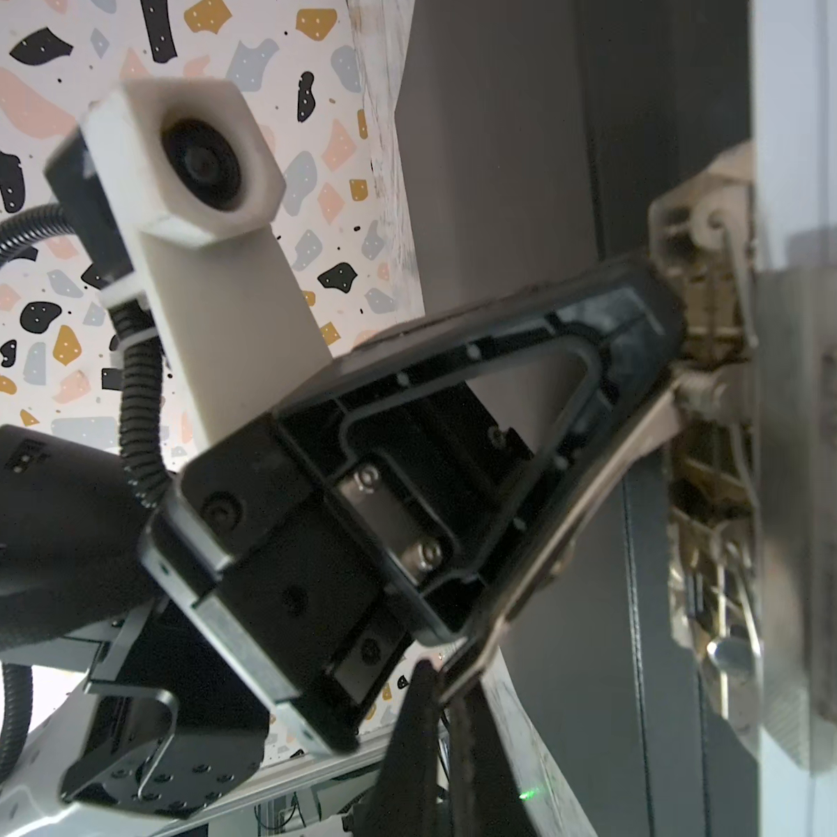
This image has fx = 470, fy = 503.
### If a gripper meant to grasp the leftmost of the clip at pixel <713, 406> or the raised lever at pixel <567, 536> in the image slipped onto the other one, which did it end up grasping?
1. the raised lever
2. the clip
2

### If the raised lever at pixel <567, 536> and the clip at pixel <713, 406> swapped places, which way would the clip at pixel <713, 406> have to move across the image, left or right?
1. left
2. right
1

